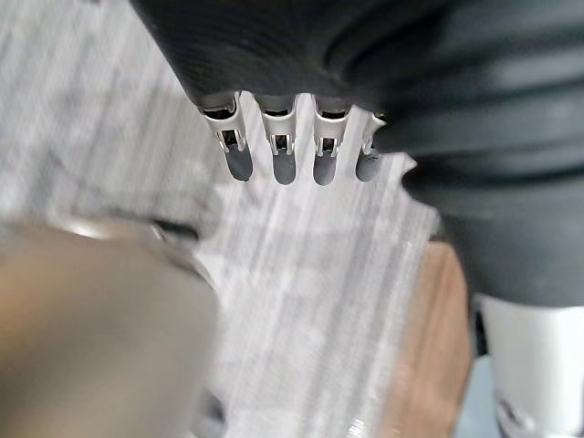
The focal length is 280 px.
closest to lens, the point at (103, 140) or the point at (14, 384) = The point at (14, 384).
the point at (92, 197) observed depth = 48 cm.
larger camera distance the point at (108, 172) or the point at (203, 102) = The point at (108, 172).
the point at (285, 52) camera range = 6 cm.
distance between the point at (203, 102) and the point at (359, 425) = 77 cm.
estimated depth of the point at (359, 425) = 65 cm.
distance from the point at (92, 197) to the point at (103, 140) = 10 cm.
